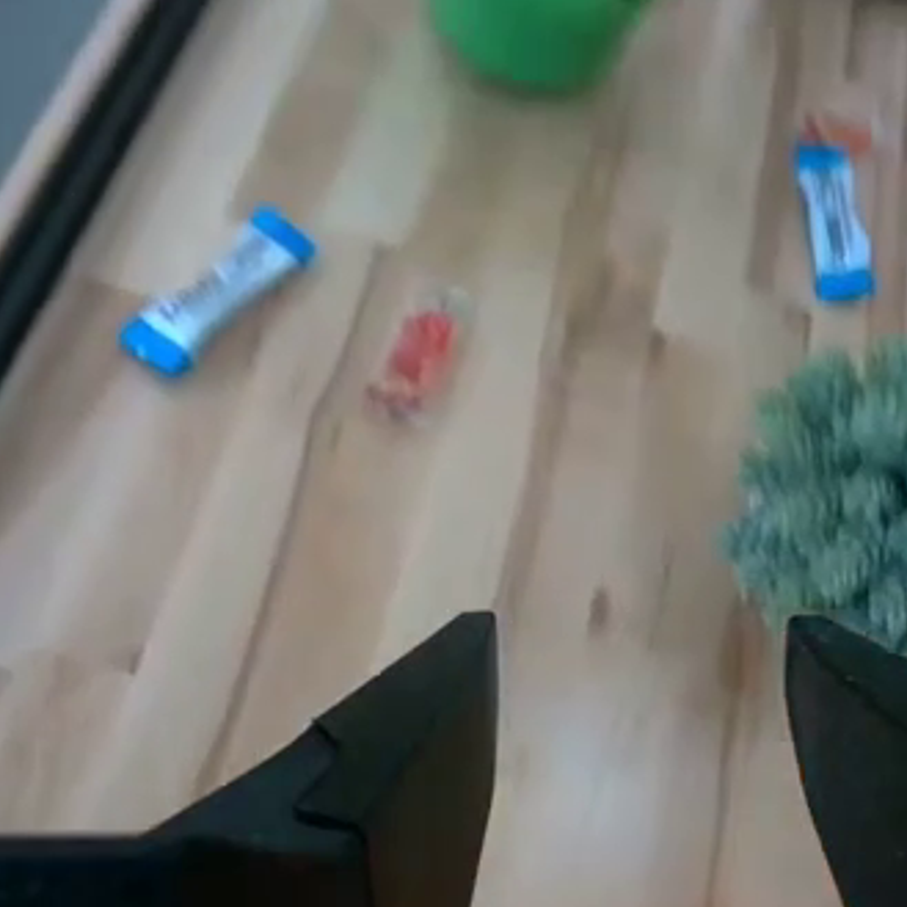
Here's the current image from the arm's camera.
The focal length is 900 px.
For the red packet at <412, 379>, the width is 33 mm.
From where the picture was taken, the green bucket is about 447 mm away.
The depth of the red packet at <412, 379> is 425 mm.
